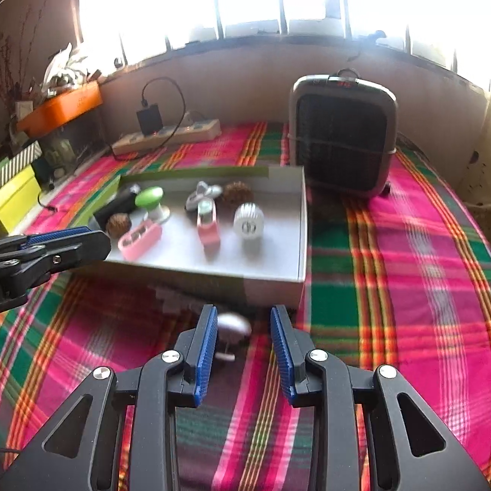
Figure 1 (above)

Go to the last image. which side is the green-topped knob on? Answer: left
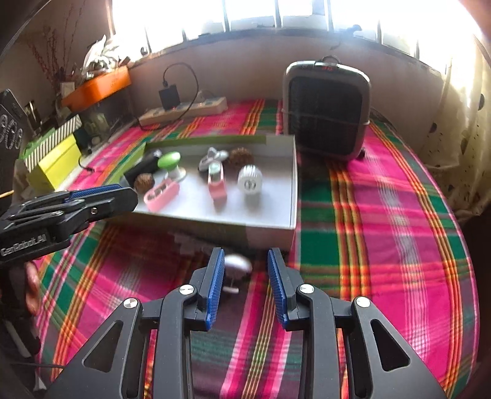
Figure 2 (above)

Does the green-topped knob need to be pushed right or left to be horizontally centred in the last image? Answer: right
